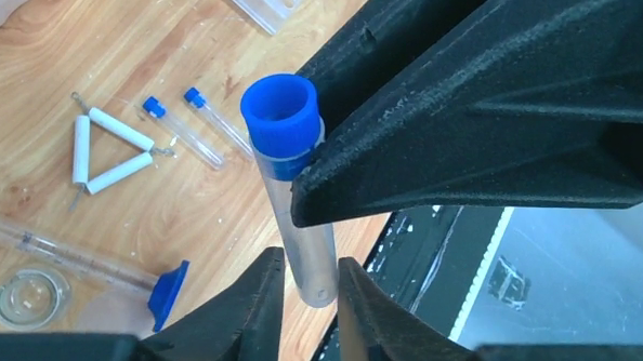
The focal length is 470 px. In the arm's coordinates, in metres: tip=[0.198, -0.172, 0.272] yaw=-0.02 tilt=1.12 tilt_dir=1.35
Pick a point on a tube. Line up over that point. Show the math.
Tube: pixel (284, 122)
Spot straight below the gripper: (188, 284)
Offset right in the image ~ -0.034 m, ignoring height (the point only appears right of the landing spot because of the viewpoint)
Offset up in the image ~ 0.015 m
Image right, in the arm's axes = (cos(yaw), sin(yaw)) = (cos(-0.02), sin(-0.02)) = (1.000, -0.020)
Image up, in the arm's axes = (-sin(yaw), cos(yaw)) = (0.020, 1.000)
Move = offset right * image right + offset up * image up = -0.034 * (1.000, -0.020) + 0.015 * (0.020, 1.000) = (-0.034, 0.016) m
New position = tip + move = (0.198, -0.172) + (-0.034, 0.016) = (0.164, -0.156) m
Distance to move = sqrt((-0.034)**2 + 0.016**2) = 0.038 m
Already lined up (within 0.02 m)? 0.038 >= 0.02, so no
